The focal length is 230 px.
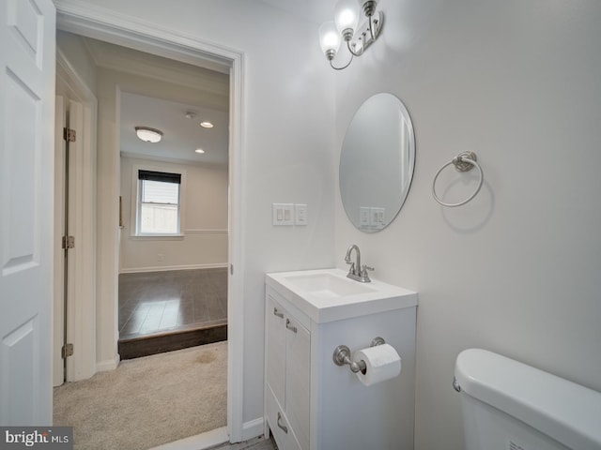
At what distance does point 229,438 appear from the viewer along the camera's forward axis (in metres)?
1.24

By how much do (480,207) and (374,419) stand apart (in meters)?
0.87

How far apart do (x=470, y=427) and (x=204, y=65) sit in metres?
1.88

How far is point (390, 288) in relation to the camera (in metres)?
1.04

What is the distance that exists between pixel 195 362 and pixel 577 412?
2.20 m

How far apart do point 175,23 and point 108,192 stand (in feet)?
4.42

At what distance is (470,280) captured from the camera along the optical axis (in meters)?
0.77

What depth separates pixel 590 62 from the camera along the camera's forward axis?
0.54 m

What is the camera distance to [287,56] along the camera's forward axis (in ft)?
4.51

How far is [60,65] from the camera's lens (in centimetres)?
135

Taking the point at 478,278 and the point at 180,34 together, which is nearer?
the point at 478,278

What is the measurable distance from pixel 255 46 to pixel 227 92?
1.10m

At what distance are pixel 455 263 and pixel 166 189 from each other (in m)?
5.48

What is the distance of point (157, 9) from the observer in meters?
1.12

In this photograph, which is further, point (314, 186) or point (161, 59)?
point (161, 59)

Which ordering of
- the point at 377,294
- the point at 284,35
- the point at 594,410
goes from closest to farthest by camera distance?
the point at 594,410
the point at 377,294
the point at 284,35

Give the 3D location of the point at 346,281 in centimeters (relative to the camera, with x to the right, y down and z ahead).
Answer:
(24, 30, 120)

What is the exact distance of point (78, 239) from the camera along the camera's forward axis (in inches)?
65.5

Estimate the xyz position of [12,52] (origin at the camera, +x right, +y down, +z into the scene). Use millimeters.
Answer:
(-901, -542, 710)

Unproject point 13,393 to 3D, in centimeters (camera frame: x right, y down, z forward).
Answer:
(-93, 55, 74)

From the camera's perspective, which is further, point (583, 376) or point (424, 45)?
point (424, 45)

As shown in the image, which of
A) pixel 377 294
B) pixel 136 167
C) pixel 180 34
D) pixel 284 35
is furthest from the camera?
pixel 136 167

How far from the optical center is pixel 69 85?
151 cm
